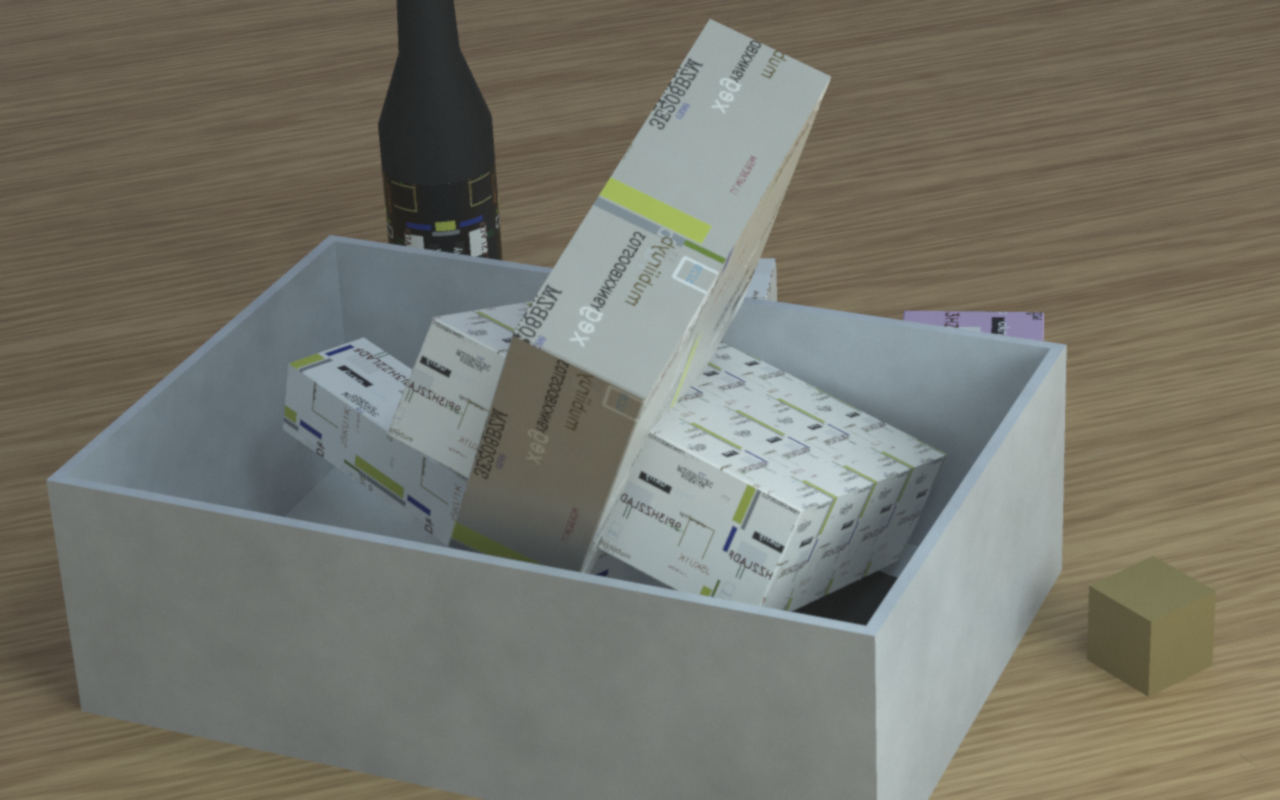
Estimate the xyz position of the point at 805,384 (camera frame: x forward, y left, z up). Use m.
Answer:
(1.491, -0.078, 0.007)

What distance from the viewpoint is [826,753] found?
1.267m

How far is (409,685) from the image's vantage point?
1340 millimetres

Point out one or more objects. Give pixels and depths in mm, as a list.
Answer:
- box [637,301]: 1242 mm

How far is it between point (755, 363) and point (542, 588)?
244 mm

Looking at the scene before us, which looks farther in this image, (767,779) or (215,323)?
(215,323)

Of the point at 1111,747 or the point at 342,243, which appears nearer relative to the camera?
the point at 1111,747

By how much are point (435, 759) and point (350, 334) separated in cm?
31.1

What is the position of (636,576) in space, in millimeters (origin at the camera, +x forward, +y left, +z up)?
(1502, 2, -84)

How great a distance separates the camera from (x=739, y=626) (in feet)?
4.117

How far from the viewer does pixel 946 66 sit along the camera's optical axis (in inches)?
80.62

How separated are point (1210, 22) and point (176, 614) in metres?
0.985

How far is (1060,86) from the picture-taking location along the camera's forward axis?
2.010 m

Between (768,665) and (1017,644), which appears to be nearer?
(768,665)

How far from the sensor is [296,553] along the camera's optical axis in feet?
4.368

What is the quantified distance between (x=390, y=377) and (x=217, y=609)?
15.3 centimetres

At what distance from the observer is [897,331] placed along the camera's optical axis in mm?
1465

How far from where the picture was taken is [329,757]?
1.378 metres
